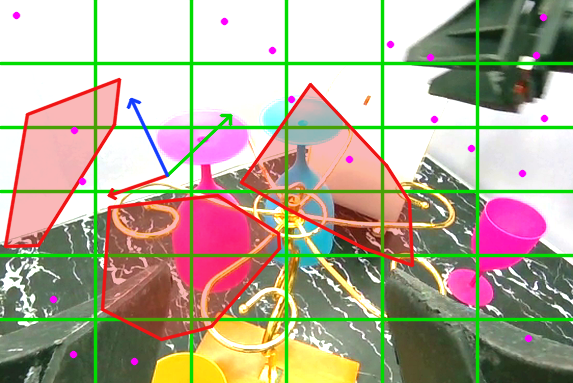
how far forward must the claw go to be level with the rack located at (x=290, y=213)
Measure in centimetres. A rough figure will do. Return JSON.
{"estimate_cm": 12}
